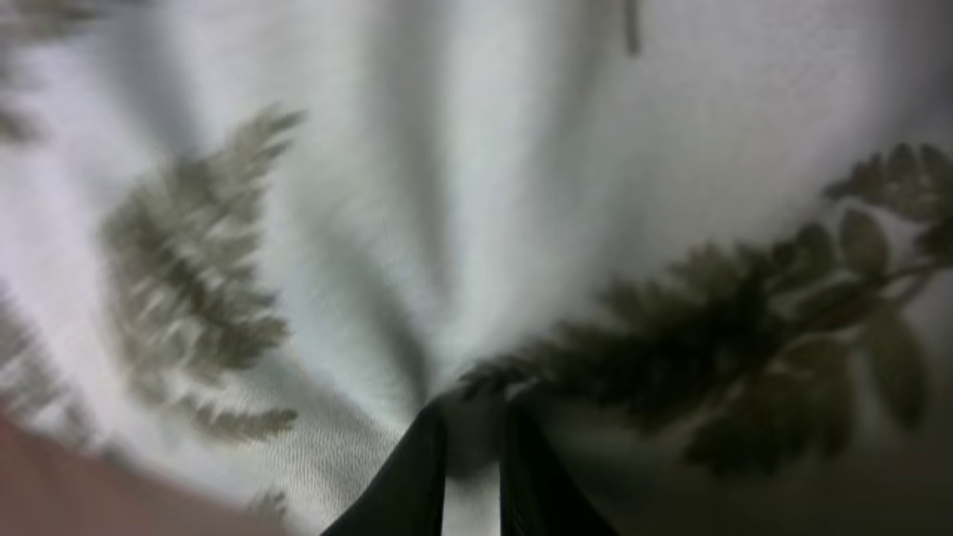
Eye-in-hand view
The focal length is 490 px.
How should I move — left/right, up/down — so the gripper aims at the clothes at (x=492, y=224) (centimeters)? Right by 0 cm and up by 4 cm.
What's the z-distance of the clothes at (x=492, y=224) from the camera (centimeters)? 8 cm.
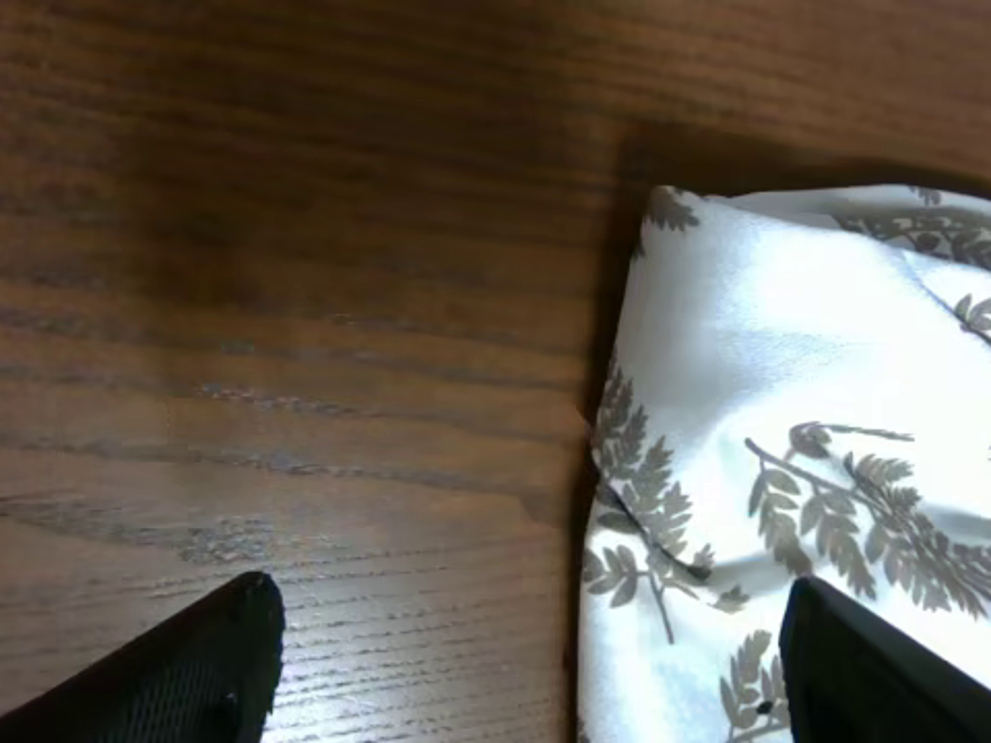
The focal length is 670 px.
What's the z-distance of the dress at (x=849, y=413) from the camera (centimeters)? 15 cm.
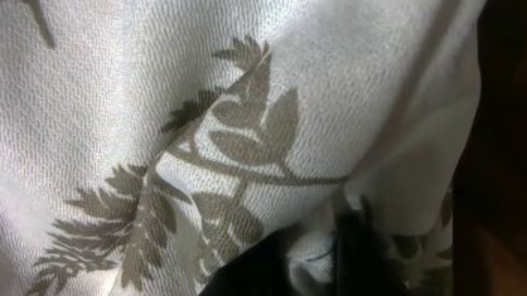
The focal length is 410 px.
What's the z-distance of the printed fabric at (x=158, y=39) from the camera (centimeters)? 8 cm.
